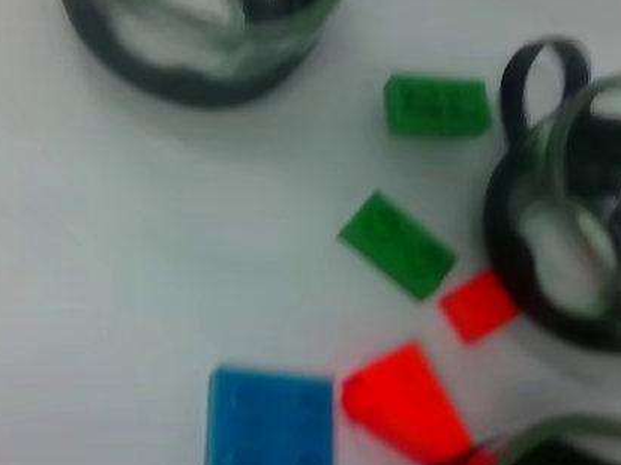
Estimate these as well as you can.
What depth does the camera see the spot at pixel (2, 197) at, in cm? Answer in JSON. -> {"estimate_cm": 23.0}
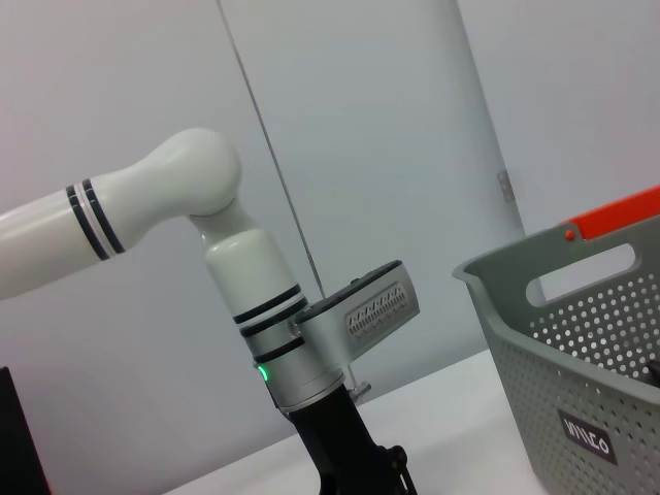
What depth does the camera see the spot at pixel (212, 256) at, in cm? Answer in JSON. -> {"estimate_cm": 48.3}
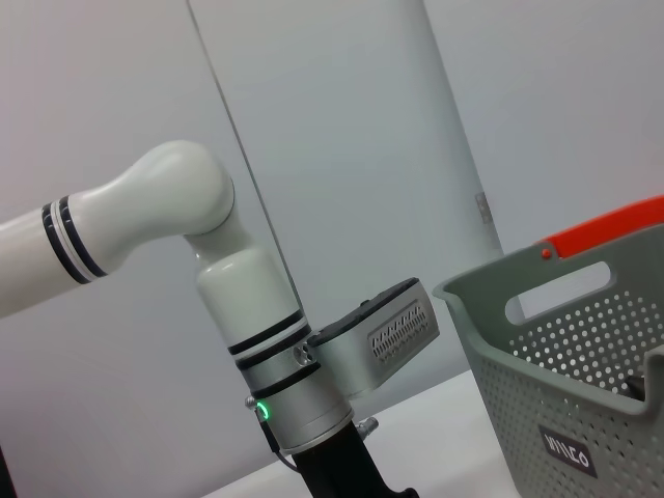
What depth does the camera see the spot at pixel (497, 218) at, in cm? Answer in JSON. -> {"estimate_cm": 88.0}
